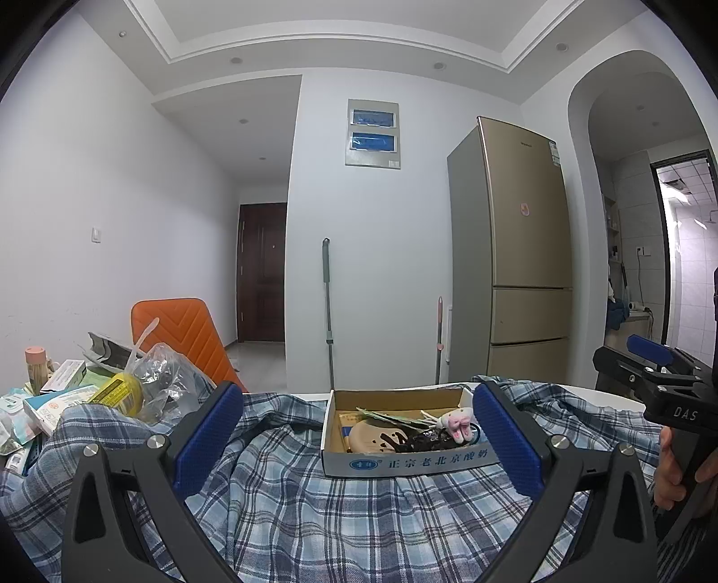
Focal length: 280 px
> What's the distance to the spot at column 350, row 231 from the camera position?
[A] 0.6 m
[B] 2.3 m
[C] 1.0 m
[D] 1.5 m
D
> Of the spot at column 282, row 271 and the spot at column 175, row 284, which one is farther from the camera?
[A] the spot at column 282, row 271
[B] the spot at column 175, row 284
A
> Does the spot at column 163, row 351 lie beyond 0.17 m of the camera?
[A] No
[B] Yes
B
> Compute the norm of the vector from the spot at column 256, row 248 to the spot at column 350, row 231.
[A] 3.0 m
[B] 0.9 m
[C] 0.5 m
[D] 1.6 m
A
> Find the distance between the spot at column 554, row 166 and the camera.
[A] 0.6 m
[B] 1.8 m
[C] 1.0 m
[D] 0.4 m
C
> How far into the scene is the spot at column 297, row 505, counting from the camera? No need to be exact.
0.2 m
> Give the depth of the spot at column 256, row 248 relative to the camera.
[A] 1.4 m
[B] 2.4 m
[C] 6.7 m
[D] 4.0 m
D
